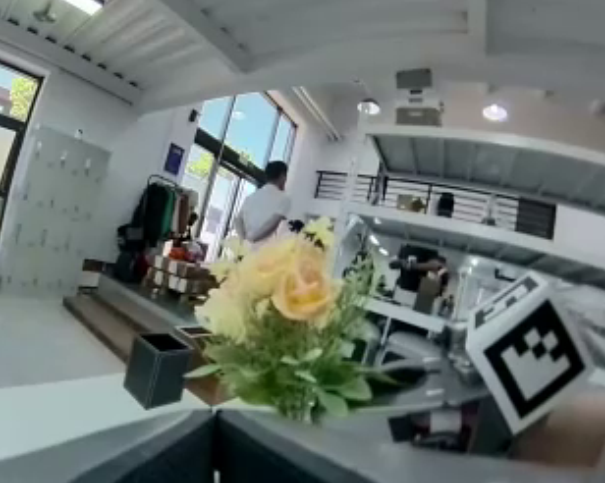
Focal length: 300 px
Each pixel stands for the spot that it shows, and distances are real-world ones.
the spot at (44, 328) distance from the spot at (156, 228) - 6.7 ft
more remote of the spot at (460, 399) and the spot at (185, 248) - the spot at (185, 248)
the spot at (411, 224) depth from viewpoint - 4.6 ft
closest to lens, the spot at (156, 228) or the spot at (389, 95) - the spot at (156, 228)
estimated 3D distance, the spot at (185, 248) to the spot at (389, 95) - 18.8 ft
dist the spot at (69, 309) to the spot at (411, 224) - 10.0 ft
